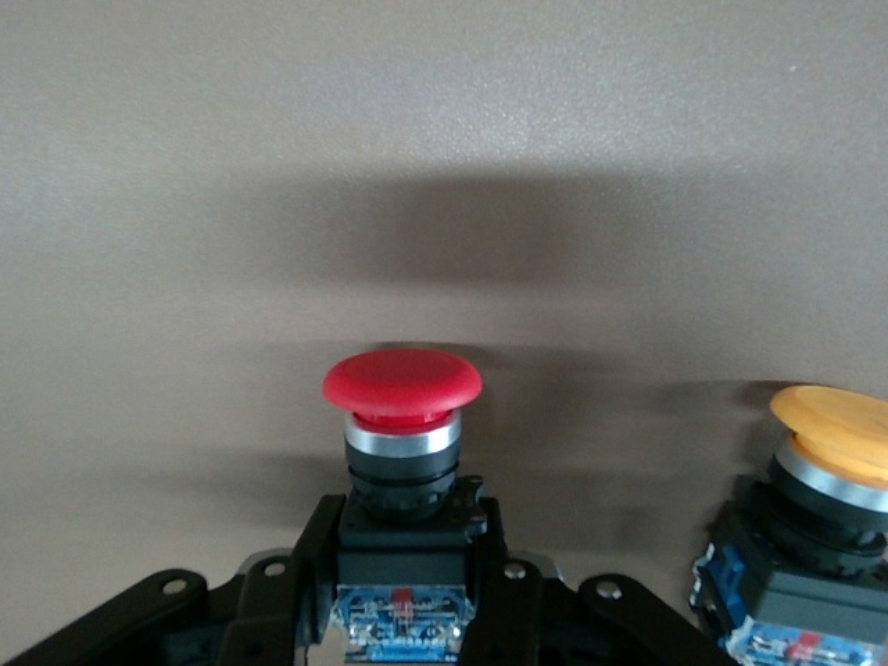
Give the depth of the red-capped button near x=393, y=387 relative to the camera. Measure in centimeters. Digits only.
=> 12.7
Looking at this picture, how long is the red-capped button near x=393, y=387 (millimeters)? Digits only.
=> 39
